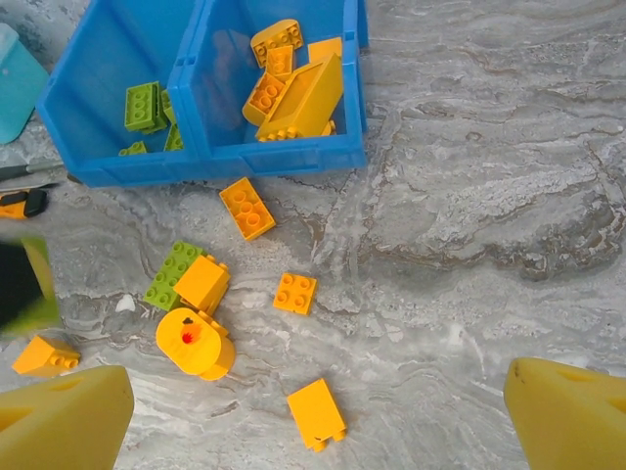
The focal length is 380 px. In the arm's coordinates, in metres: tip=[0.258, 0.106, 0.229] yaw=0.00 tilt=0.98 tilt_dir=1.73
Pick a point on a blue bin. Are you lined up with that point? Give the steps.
Blue bin: at (190, 46)
Going straight down, the gripper lands at: (386, 425)
Gap right in the image: about -0.135 m
Gap up in the image: about 0.308 m
Image right, in the arm's axes = (cos(yaw), sin(yaw)) = (cos(0.00), sin(0.00)) = (1.000, 0.000)
Image up, in the arm's axes = (-sin(yaw), cos(yaw)) = (0.000, 1.000)
Move = gap right * image right + gap up * image up = -0.135 * (1.000, 0.000) + 0.308 * (0.000, 1.000) = (-0.135, 0.308) m
Goal = tip + move = (0.258, 0.106) + (-0.135, 0.308) = (0.123, 0.414) m
Length of the move = sqrt((-0.135)^2 + 0.308^2) = 0.336 m
Lined up (within 0.02 m)? 0.336 >= 0.02, so no
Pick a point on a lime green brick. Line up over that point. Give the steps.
Lime green brick: at (142, 102)
Going straight down, the gripper lands at: (386, 425)
Gap right in the image: about -0.242 m
Gap up in the image: about 0.344 m
Image right, in the arm's axes = (cos(yaw), sin(yaw)) = (cos(0.00), sin(0.00)) = (1.000, 0.000)
Image up, in the arm's axes = (-sin(yaw), cos(yaw)) = (0.000, 1.000)
Move = gap right * image right + gap up * image up = -0.242 * (1.000, 0.000) + 0.344 * (0.000, 1.000) = (-0.242, 0.344) m
Goal = tip + move = (0.258, 0.106) + (-0.242, 0.344) = (0.016, 0.450) m
Length of the move = sqrt((-0.242)^2 + 0.344^2) = 0.421 m
Lined up already (within 0.02 m)? 0.421 >= 0.02, so no
